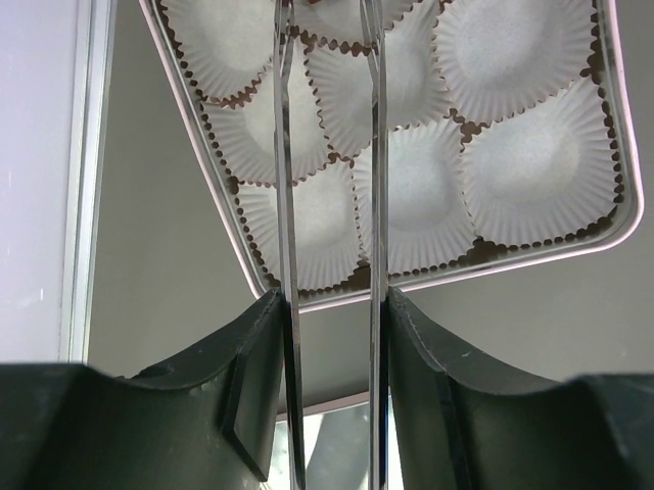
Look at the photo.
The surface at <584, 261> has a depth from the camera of 22.5 centimeters.
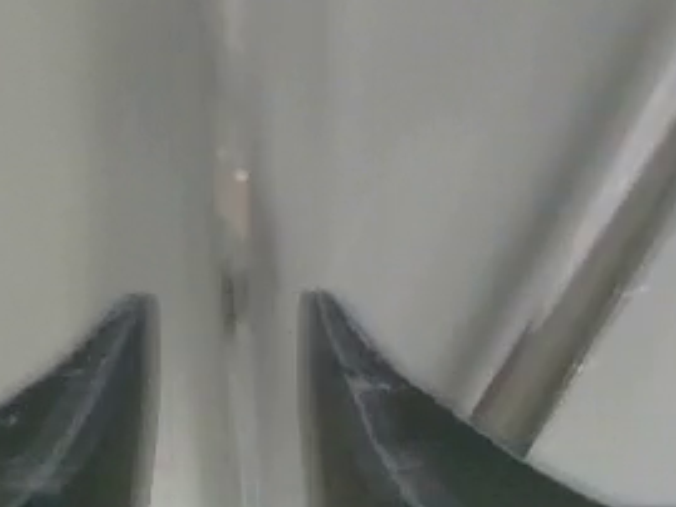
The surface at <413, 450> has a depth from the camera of 9.0 centimeters.
